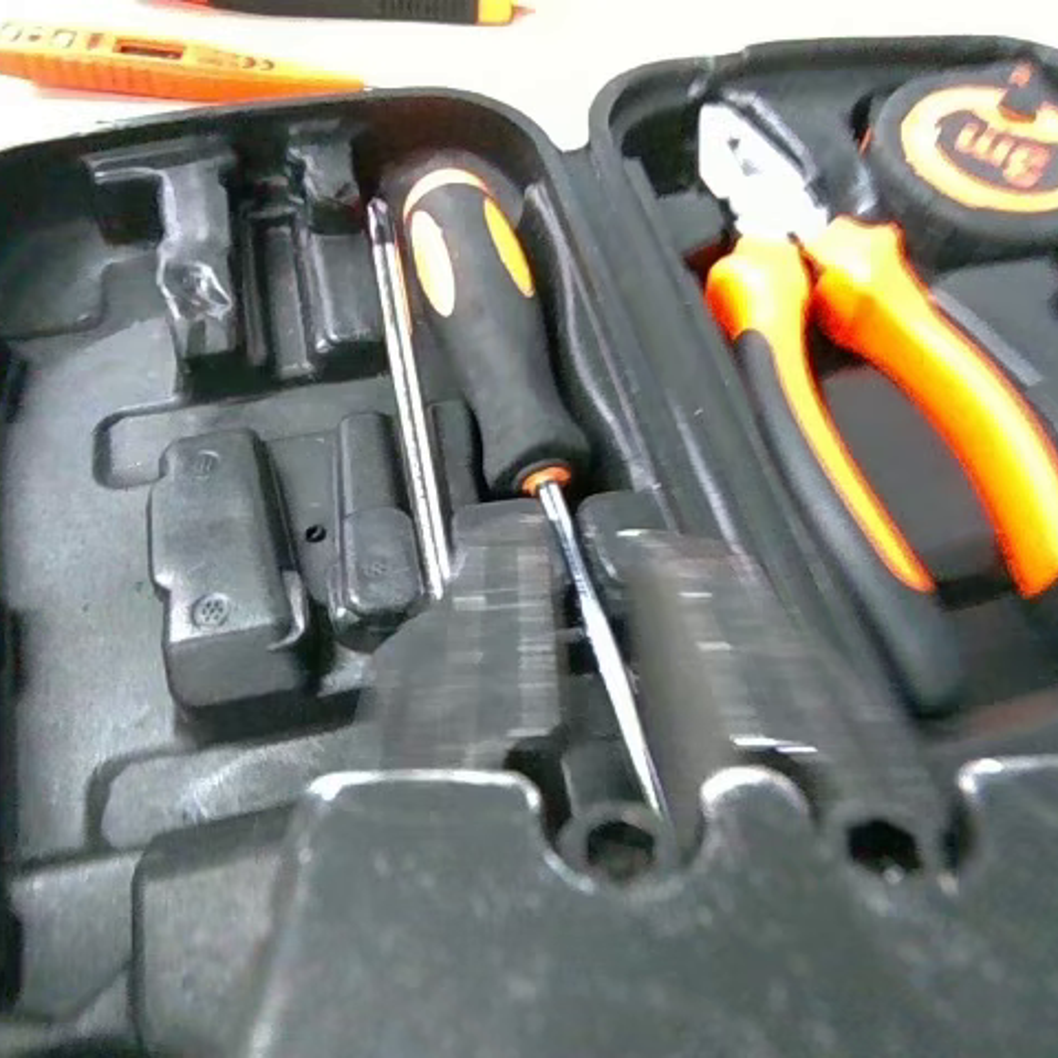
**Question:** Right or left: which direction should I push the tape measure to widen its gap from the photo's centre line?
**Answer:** Right

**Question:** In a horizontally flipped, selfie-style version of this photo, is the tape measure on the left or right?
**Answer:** Left

